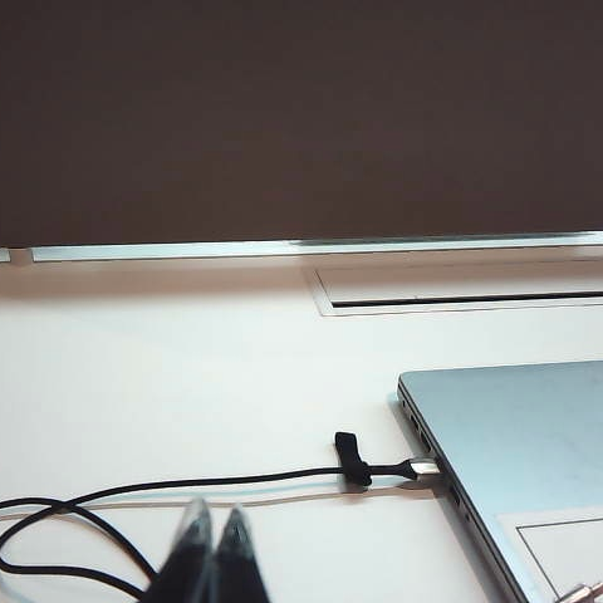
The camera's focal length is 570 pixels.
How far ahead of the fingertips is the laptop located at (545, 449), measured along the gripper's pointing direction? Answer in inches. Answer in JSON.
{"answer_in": 7.3}
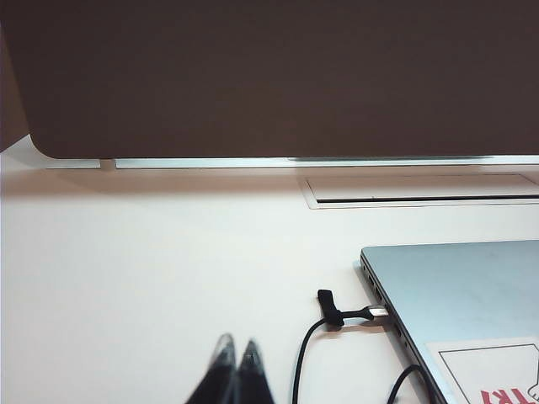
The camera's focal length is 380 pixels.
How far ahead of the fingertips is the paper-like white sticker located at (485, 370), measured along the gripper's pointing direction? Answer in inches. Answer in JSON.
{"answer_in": 4.5}
